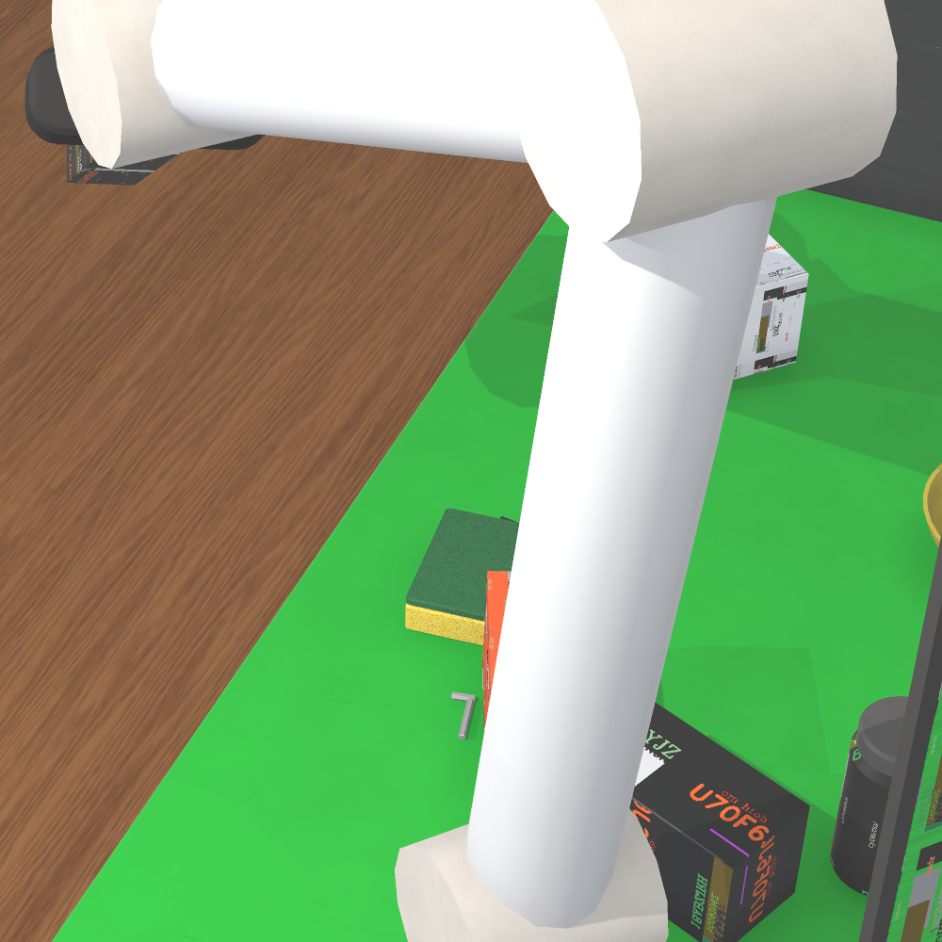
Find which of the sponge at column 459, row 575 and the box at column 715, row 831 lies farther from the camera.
The sponge
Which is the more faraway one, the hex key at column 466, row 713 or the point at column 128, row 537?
The point at column 128, row 537
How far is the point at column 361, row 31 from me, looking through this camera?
About 1.10 m
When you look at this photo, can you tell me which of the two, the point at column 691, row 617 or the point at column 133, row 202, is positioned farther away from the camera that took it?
The point at column 133, row 202
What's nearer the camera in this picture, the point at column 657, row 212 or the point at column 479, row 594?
The point at column 657, row 212
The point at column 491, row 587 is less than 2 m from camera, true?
Yes
